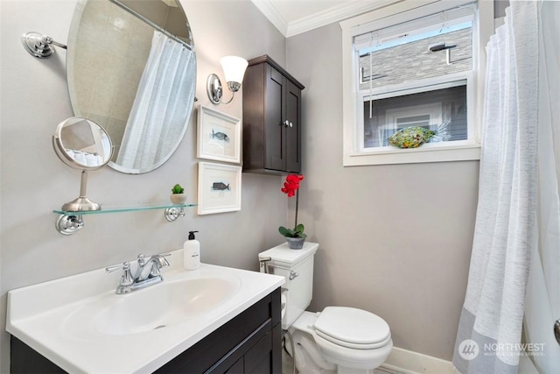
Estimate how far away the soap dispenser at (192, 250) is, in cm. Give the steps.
Edge pixels: (191, 230), (191, 269)
True span ≈ 16.8 cm
Span in pixels = 269 − 230 = 39 px
Focal length ≈ 250 px
Distance = focal length × true span ÷ span in pixels = 250 × 16.8 ÷ 39 = 107.7 cm
